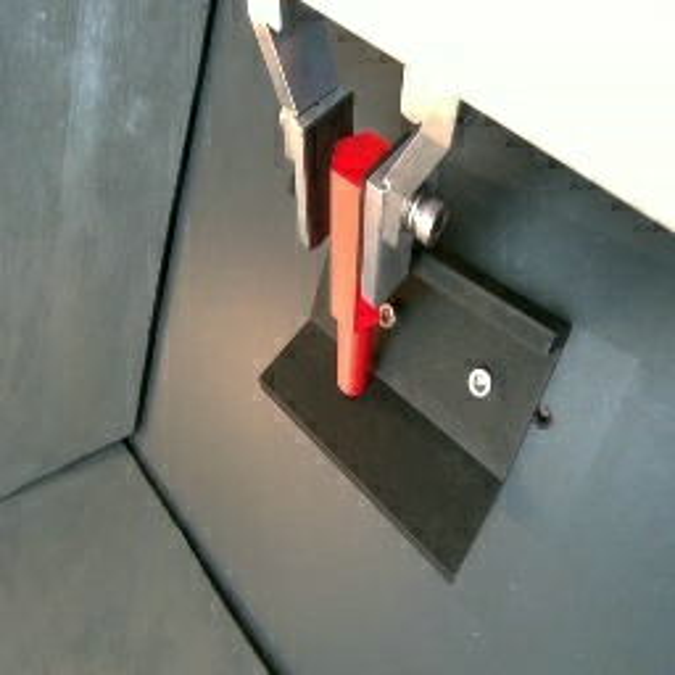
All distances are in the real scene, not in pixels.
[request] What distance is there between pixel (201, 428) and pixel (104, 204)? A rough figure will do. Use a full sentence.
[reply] Measured point to point, pixel (201, 428) and pixel (104, 204) are 146 mm apart.
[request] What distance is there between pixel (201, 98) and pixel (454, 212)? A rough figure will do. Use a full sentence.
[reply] Measured point to point, pixel (201, 98) and pixel (454, 212) are 203 mm apart.
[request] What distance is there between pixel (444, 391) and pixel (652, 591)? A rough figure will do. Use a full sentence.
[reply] Measured point to point, pixel (444, 391) and pixel (652, 591) are 95 mm apart.
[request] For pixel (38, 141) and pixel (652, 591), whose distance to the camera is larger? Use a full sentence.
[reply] As for pixel (38, 141) and pixel (652, 591), the farther away is pixel (38, 141).
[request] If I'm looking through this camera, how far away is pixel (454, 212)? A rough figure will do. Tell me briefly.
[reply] The z-distance from the camera to pixel (454, 212) is 192 mm.
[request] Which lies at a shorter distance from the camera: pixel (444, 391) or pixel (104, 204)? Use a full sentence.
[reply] Of pixel (104, 204) and pixel (444, 391), the one nearer the lens is pixel (444, 391).
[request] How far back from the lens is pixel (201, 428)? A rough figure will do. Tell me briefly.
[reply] The picture puts pixel (201, 428) at a depth of 314 mm.
